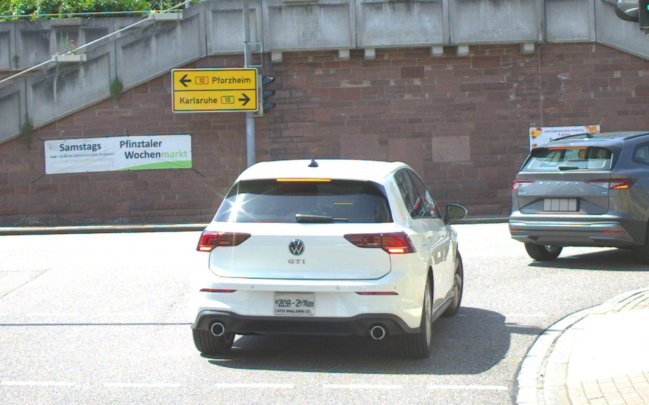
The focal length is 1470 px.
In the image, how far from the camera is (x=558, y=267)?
18133 millimetres

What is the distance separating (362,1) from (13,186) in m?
9.40

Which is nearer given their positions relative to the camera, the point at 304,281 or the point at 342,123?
the point at 304,281

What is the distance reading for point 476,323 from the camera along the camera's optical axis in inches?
516

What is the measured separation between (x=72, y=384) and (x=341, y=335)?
1846 mm

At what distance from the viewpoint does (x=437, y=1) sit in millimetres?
34433

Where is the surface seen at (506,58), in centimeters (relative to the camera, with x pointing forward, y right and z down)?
(3509, 436, -343)

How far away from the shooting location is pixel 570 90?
3515 cm

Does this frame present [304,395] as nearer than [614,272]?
Yes

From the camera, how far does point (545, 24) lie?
34.5 meters

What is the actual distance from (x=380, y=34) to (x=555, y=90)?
444 centimetres

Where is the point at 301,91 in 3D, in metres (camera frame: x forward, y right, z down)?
(35.06, -0.55, -2.63)

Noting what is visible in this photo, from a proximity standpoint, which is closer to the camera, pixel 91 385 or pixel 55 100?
pixel 91 385

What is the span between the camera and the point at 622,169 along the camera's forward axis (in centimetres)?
1743

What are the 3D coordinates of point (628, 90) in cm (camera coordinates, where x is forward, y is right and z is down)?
(3518, 729, -267)

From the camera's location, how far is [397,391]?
9.52 metres

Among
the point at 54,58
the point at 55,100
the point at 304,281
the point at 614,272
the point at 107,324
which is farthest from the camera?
the point at 54,58

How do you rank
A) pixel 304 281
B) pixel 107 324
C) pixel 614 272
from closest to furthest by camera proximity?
pixel 304 281, pixel 107 324, pixel 614 272

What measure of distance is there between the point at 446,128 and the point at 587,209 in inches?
699

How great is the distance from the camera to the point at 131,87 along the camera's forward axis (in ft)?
114

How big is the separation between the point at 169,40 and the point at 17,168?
473 centimetres

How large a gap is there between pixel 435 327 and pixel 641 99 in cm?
2576

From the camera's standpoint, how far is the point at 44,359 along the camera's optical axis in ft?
35.9
